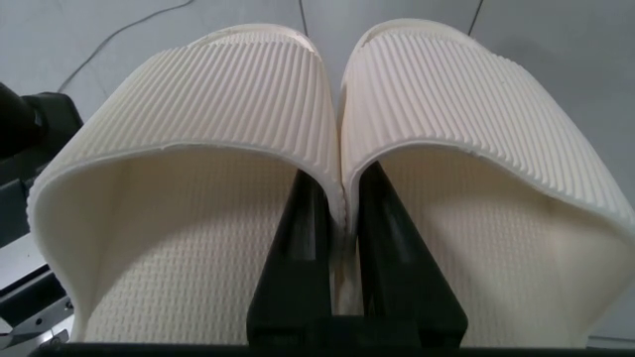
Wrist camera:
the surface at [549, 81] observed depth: 21 cm.
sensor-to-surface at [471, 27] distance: 24 cm.
